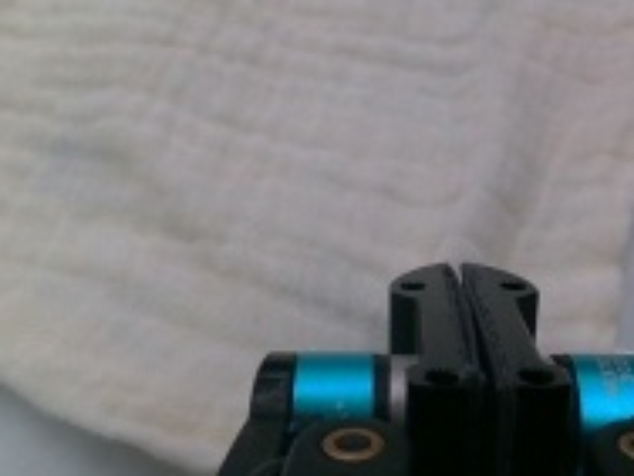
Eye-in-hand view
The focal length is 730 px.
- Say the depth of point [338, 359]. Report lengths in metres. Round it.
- About 0.08 m
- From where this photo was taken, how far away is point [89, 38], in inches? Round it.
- About 6 in
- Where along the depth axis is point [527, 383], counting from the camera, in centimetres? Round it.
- About 7 cm
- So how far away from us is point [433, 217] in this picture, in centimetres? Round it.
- About 13 cm
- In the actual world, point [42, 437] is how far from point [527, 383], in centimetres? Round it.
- About 8 cm
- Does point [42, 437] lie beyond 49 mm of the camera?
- Yes
